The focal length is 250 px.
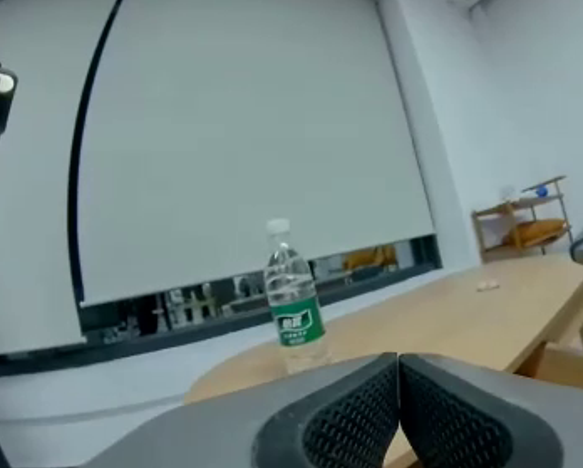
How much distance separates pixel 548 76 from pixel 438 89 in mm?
1048

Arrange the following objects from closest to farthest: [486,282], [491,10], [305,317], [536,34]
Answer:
[305,317], [486,282], [536,34], [491,10]

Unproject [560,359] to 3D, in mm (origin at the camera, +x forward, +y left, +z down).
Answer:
(197, -350, 189)

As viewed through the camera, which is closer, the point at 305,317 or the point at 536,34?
the point at 305,317

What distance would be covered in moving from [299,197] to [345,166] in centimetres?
30.2

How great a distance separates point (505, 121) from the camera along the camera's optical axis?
1368 mm

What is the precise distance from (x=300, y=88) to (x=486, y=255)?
137.9 centimetres

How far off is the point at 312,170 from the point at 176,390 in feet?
3.403

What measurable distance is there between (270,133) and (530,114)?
195.5 cm

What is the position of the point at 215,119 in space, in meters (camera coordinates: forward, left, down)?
(1.164, 0.370, -0.508)

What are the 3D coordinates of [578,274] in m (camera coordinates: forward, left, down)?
(0.301, -0.584, 0.095)

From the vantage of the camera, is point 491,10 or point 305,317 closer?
point 305,317

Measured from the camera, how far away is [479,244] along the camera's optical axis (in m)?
1.110

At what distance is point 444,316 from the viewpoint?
0.415m

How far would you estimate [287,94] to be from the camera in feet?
4.124

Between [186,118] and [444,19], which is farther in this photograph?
[444,19]

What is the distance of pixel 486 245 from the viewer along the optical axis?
1.127m

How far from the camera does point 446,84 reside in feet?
4.160

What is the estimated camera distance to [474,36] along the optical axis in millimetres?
1494

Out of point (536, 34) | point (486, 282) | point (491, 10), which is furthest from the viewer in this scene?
point (491, 10)

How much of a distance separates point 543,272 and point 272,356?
2.222ft

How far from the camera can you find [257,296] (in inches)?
45.29

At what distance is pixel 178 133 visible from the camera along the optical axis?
3.687ft
